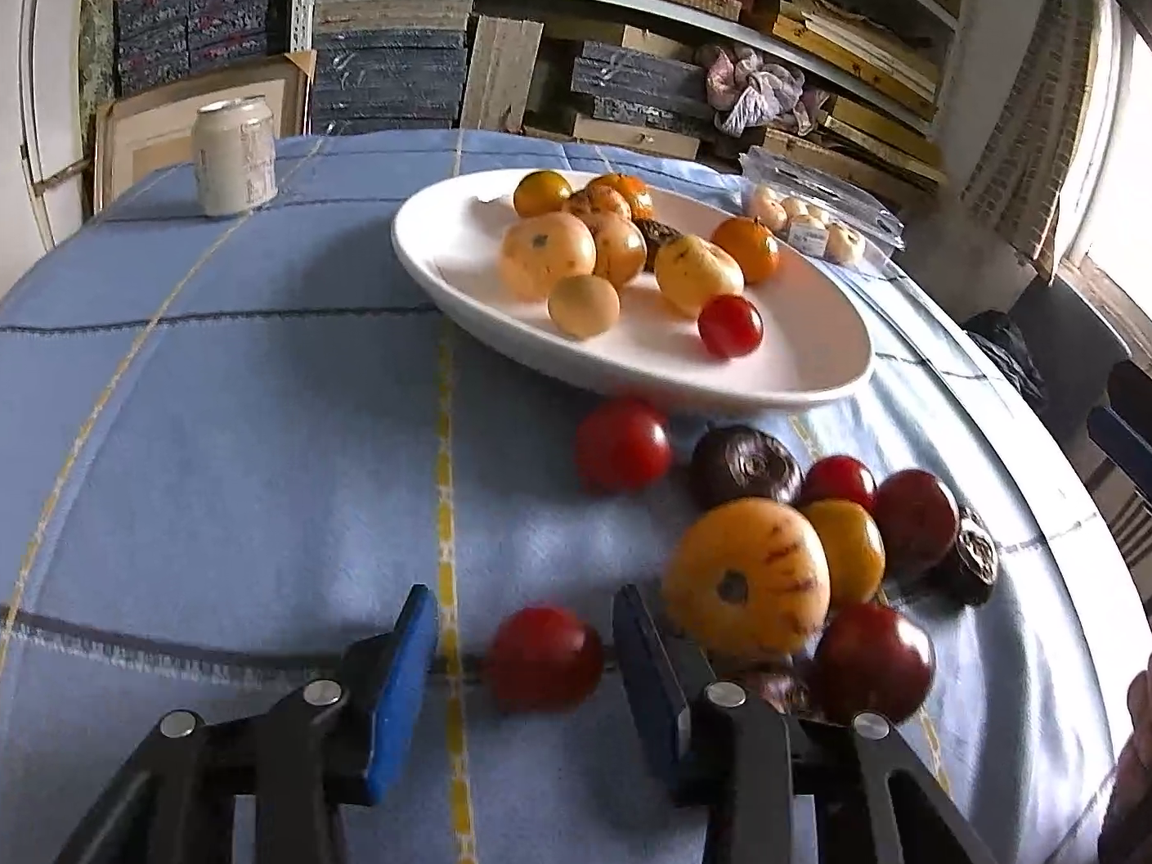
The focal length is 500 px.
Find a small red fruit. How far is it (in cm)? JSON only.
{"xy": [545, 656], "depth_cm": 10.5}
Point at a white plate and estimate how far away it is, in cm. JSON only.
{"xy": [811, 372], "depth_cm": 21.6}
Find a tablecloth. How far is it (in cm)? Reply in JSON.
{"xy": [198, 487], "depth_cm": 14.5}
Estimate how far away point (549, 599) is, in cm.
13.9
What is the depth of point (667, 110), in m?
1.034
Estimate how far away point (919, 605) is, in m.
0.152
